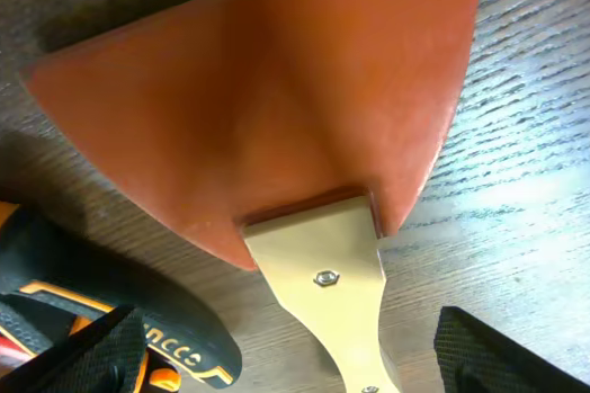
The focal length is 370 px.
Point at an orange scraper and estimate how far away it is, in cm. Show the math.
Pixel: (256, 107)
Edges: (47, 113), (419, 191)
Size in the image = √((419 - 47)² + (191 - 113)²) = 380 px
Actual size ≈ 8.7 cm
Depth = focal length · actual size / size in the image = 370 · 8.7 / 380 = 8.5 cm
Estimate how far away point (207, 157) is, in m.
0.09
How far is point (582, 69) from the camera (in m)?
0.09
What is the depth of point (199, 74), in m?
0.07
